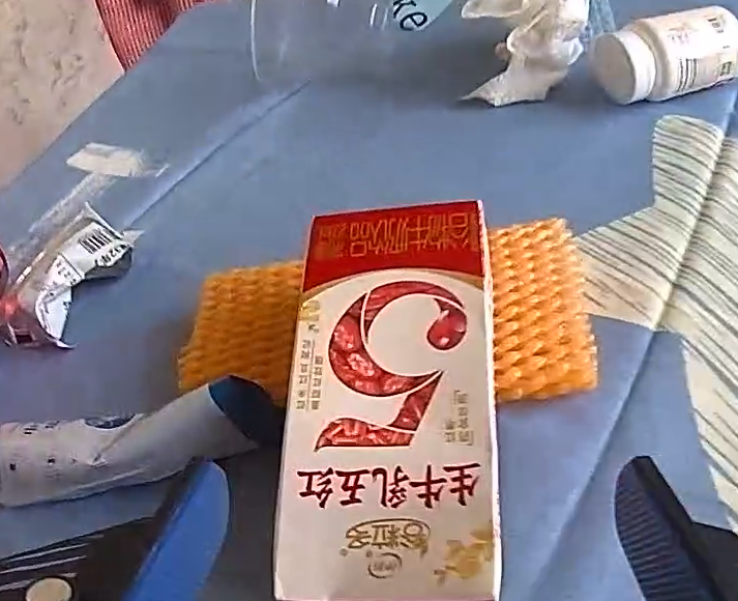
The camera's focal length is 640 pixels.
How far is the milk carton from where the picture was taken?
15.2 cm
Measure the straight-line distance from pixel (x=557, y=296) to pixel (x=306, y=276).
8.1 cm
If I'm looking through this camera, how far away is pixel (x=65, y=59)?
103.0 cm
